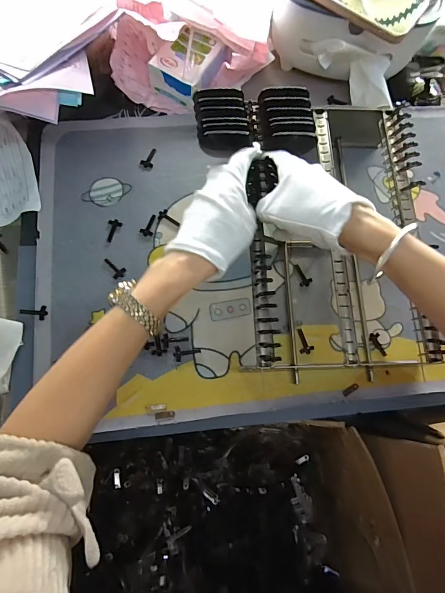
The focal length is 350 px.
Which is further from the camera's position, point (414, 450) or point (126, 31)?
point (126, 31)

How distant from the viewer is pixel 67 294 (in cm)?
39.6

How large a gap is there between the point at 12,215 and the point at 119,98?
215mm

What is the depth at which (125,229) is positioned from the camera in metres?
0.422

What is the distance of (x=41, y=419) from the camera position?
252 millimetres

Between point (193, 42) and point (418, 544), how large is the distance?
65.9 cm

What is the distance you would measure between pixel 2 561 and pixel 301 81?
614mm

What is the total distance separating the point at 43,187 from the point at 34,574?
39.6 cm

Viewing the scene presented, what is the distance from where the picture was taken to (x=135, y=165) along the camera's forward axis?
0.448 meters

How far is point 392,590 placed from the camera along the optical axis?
38.5 centimetres

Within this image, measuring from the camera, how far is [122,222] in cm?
42.4

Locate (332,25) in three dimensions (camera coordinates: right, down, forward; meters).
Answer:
(0.135, -0.331, 0.425)

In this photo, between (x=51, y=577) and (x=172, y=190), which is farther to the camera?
(x=172, y=190)

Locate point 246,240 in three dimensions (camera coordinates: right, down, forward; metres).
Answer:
(0.023, -0.053, 0.328)

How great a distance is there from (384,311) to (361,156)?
21.6cm

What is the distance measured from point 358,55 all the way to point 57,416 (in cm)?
53.8

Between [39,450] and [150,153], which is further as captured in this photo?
[150,153]

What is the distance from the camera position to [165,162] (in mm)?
452

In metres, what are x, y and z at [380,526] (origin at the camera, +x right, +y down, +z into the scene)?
(0.182, 0.266, 0.402)

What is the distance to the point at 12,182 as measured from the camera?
0.439 metres

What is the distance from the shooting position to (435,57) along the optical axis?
0.534m

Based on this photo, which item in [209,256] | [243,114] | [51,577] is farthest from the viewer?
[243,114]

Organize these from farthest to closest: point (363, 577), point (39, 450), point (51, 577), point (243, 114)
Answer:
point (363, 577), point (243, 114), point (39, 450), point (51, 577)
